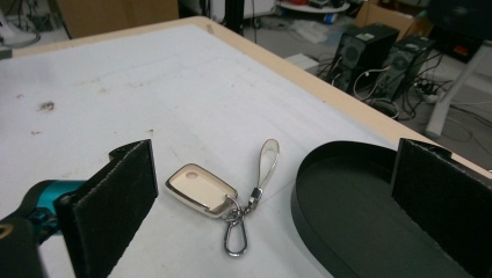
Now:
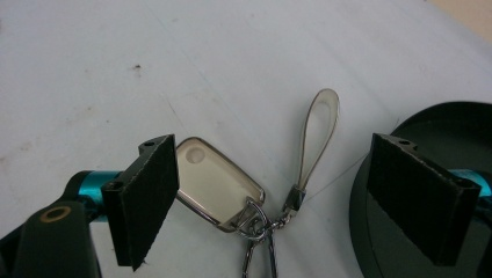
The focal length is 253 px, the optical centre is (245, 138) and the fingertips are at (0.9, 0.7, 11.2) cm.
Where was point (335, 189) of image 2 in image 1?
[281, 194]
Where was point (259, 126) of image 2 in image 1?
[231, 162]
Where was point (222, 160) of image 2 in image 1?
[209, 176]
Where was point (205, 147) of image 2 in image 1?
[199, 170]
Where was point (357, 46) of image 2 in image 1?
[288, 122]
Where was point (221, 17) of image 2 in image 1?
[206, 107]
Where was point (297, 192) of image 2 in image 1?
[257, 189]
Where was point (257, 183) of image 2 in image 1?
[232, 188]
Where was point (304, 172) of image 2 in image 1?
[260, 181]
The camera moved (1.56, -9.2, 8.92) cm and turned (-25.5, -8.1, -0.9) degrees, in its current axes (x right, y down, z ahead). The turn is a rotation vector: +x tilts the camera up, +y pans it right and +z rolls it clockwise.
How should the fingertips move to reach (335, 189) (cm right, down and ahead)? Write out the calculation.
Match in image 1: (281, 194)
Lens distortion: small
With the camera's turn undone = (281, 194) rotated by (25.5, 8.1, 0.9) degrees = (319, 80)
Parallax in y = 80 - 189 = -109 px
Pixels from centre = 80 - 138 = -58 px
Depth = (focal length * move down - pixels from centre * move ahead) / parallax = (253 * (-9.2) - (-58) * 8.92) / (-109) = (-2327.6 - (-517.36)) / (-109) = -1810.24 / (-109) = 16.6 cm
Right of the camera = (x - centre x) * depth / focal length = (335 - 245) * 16.6 / 253 = 5.9 cm
Down from the camera = (y - centre y) * depth / focal length = (189 - 138) * 16.6 / 253 = 3.3 cm
Offset = (right, down, depth) - fingertips = (5.9, 3.3, 16.6) - (0.9, 0.7, 11.2) = (5.0, 2.6, 5.4) cm
If I closed now, would that point be between the fingertips? no
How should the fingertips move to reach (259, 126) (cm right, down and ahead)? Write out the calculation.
Match in image 1: (231, 162)
Lens distortion: small
With the camera's turn undone = (231, 162) rotated by (25.5, 8.1, 0.9) degrees = (268, 45)
Parallax in y = 45 - 126 = -81 px
Pixels from centre = 45 - 138 = -93 px
Depth = (focal length * move down - pixels from centre * move ahead) / parallax = (253 * (-9.2) - (-93) * 8.92) / (-81) = (-2327.6 - (-829.56)) / (-81) = -1498.04 / (-81) = 18.5 cm
Right of the camera = (x - centre x) * depth / focal length = (259 - 245) * 18.5 / 253 = 1.0 cm
Down from the camera = (y - centre y) * depth / focal length = (126 - 138) * 18.5 / 253 = -0.9 cm
Offset = (right, down, depth) - fingertips = (1.0, -0.9, 18.5) - (0.9, 0.7, 11.2) = (0.1, -1.6, 7.3) cm
If I closed now, would that point be between the fingertips? no
